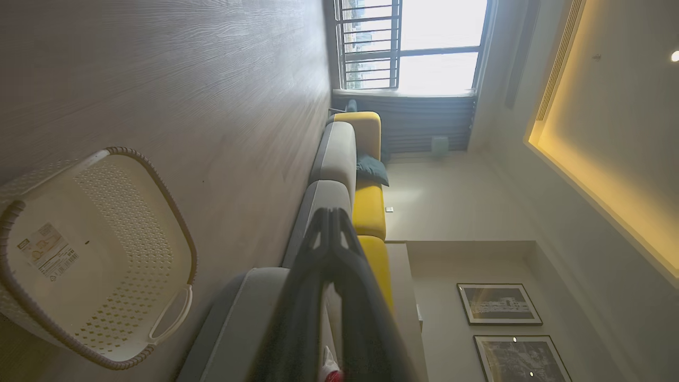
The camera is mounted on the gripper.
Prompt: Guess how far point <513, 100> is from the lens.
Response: I'd say 3650 mm.

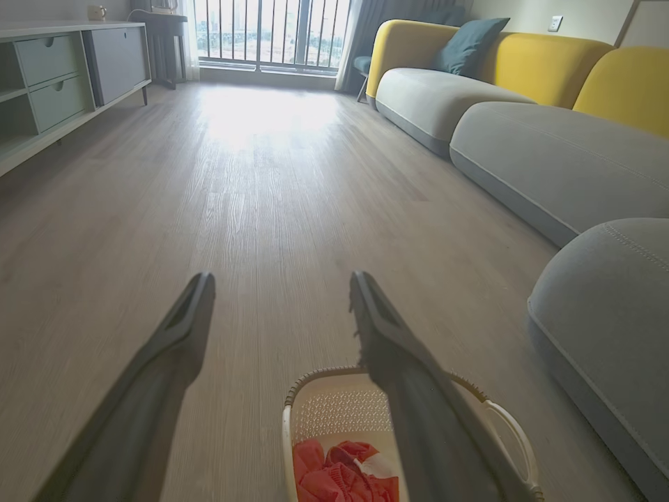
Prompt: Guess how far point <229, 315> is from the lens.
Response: I'd say 773 mm.

